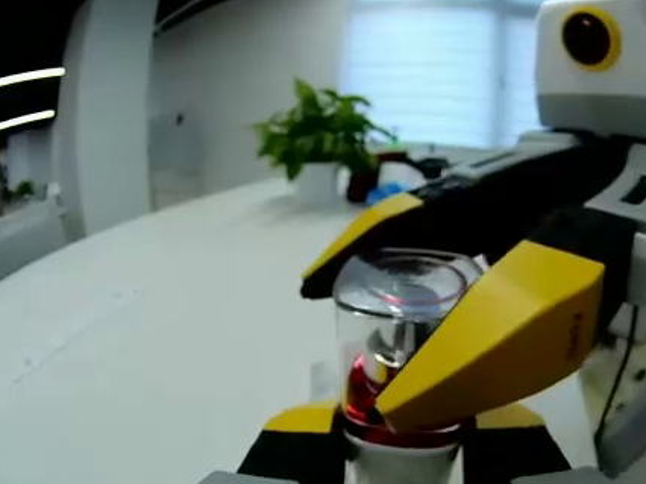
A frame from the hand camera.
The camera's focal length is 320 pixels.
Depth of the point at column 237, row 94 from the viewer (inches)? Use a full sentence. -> In camera coordinates, the point at column 237, row 94 has a depth of 98.7 inches.
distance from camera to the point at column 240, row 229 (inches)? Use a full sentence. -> The point at column 240, row 229 has a depth from the camera of 29.0 inches.
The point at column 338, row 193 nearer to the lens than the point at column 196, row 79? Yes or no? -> Yes
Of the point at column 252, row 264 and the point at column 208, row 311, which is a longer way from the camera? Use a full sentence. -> In terms of distance to the camera, between the point at column 252, row 264 and the point at column 208, row 311 the larger belongs to the point at column 252, row 264.
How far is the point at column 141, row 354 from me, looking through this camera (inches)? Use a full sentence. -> The distance between the camera and the point at column 141, row 354 comes out to 12.0 inches.
